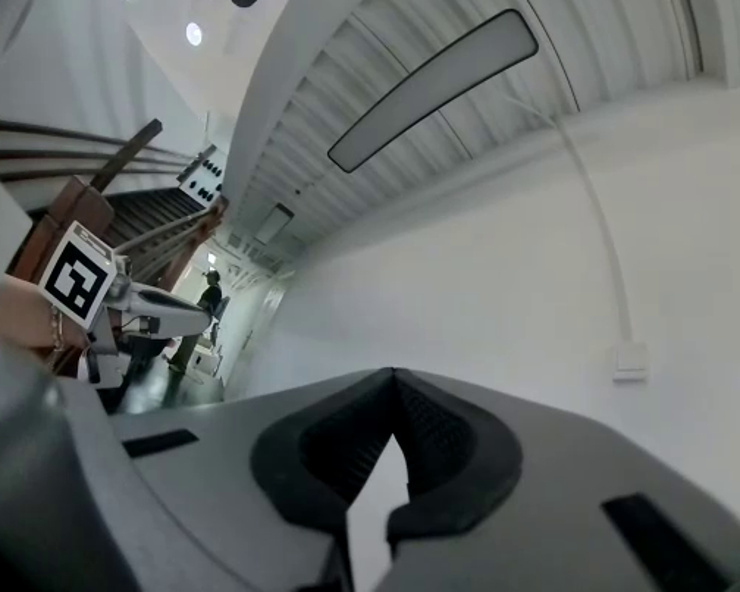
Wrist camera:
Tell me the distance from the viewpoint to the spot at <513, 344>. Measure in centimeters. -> approx. 57.7 cm
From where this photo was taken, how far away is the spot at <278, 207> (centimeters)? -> approx. 189.4 cm
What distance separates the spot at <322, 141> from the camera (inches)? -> approx. 56.1 in
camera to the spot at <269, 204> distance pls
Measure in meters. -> approx. 2.424 m
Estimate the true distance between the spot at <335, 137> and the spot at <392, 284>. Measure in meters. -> approx. 1.158 m
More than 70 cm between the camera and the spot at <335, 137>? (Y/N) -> Y
